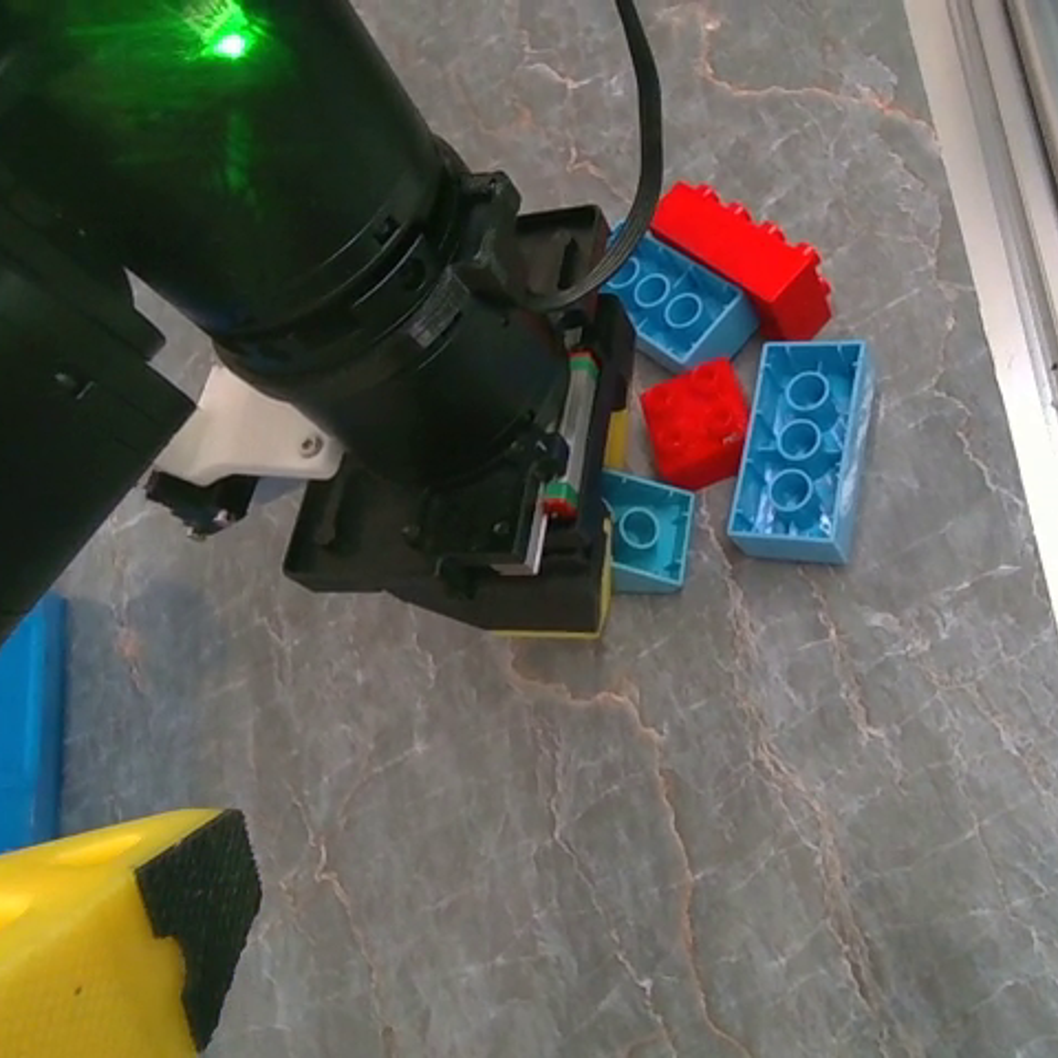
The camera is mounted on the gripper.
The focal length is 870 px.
Does a band rising from the image's bottom edge touch the blue lego at x=801, y=463 before it touches the red lego at x=776, y=274? -> Yes.
Would lifting the blue lego at x=801, y=463 straight up in the picture leave it on the right side of the image? -> Yes.
